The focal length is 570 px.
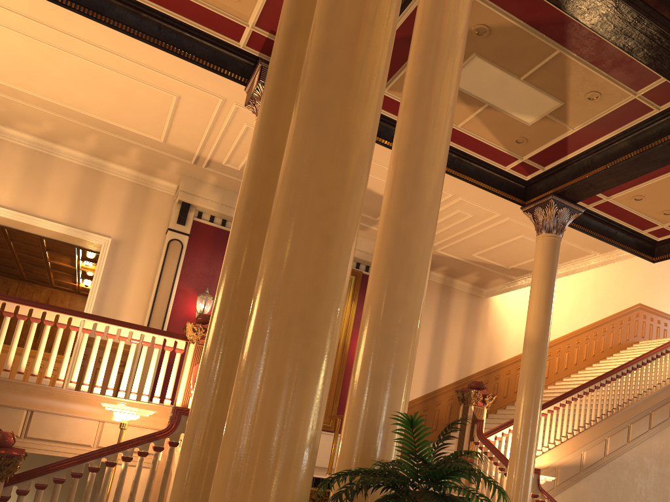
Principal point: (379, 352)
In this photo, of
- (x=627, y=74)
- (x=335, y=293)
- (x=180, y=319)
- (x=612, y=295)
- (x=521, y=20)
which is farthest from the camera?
(x=612, y=295)

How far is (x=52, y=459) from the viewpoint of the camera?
1400 centimetres

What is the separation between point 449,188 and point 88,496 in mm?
6798

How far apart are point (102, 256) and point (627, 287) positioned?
13.7 meters

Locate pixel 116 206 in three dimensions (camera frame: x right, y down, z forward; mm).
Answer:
(-4802, -2636, 10306)

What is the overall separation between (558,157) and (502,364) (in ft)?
23.3

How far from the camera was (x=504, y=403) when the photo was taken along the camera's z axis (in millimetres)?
14043

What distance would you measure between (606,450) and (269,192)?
9.11 m

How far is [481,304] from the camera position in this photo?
14.0 m

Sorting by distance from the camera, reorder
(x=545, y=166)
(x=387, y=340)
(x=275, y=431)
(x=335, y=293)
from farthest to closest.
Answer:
(x=545, y=166) → (x=387, y=340) → (x=335, y=293) → (x=275, y=431)

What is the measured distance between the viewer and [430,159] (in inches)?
132

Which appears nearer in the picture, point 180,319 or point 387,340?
point 387,340

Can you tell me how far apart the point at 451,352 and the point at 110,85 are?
28.3 feet

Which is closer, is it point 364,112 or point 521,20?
point 364,112

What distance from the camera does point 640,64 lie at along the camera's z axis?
582 cm

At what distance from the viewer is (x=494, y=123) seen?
718 centimetres

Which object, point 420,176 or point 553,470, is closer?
point 420,176

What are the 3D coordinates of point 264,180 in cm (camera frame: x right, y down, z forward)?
(-60, -87, 289)

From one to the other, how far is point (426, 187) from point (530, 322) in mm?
5080

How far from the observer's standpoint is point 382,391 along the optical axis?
308 centimetres

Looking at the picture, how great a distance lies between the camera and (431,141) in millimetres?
3365

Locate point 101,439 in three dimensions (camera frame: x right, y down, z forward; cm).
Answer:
(-316, 100, 649)

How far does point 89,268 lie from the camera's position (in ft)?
38.9
